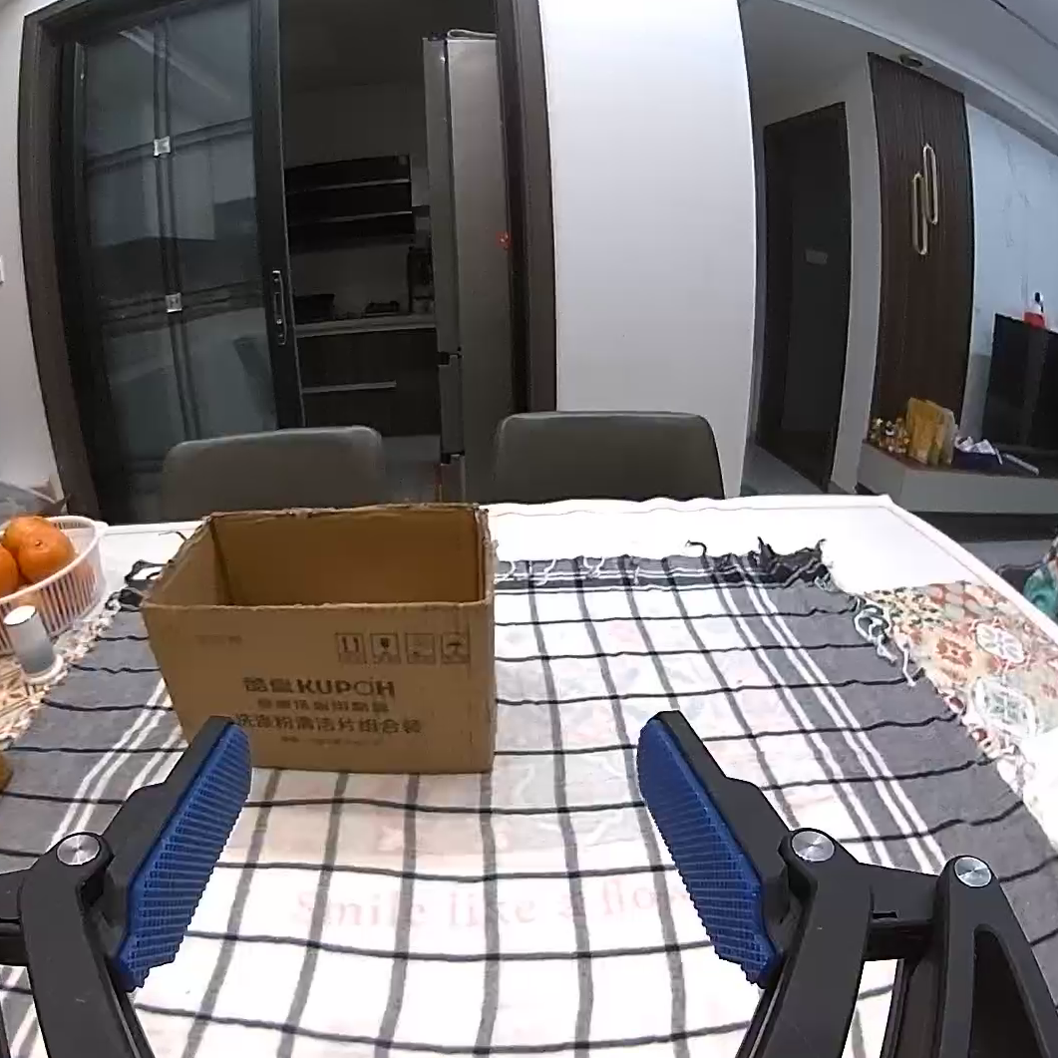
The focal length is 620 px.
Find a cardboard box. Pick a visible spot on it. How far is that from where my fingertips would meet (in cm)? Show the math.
Where the fingertips would meet: at (446, 728), depth ≈ 12.9 cm
Cardboard box: at (340, 635), depth ≈ 36.5 cm
Ahead = object depth - fingertip depth = 36.5 - 12.9 = 23.6 cm
Right of the fingertips ≈ -6.2 cm
Down from the fingertips ≈ 1.0 cm
Straight-line distance = sqrt(ahead^2 + right^2 + down^2) = sqrt(23.6^2 + (-6.2)^2 + 1.0^2) = 24.4 cm
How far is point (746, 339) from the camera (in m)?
1.514
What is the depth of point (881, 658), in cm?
48.9
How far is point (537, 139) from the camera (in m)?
1.295
